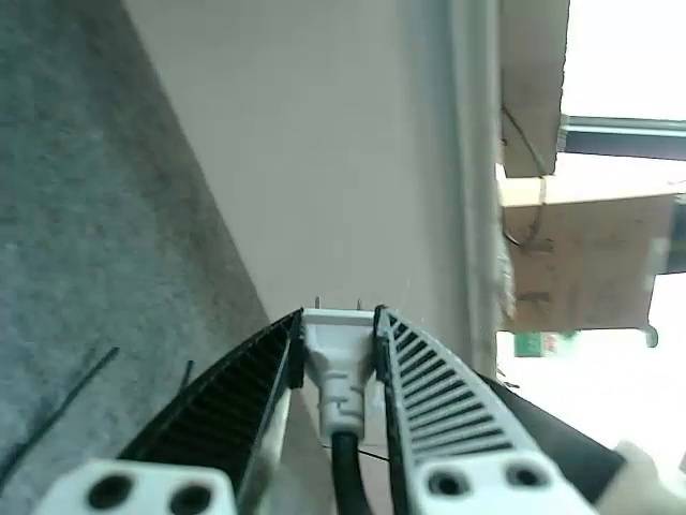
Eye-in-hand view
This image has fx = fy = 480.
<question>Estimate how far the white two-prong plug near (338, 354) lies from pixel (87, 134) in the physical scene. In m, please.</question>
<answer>Around 0.291 m.</answer>
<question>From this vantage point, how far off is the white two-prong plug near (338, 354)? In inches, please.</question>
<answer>Around 5.0 in.</answer>
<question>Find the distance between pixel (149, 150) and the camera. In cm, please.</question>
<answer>Around 40.7 cm.</answer>
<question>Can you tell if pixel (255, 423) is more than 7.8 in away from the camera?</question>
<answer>No.</answer>
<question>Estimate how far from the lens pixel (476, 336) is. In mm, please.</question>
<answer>Around 550 mm.</answer>
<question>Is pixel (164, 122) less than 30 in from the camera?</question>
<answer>Yes.</answer>
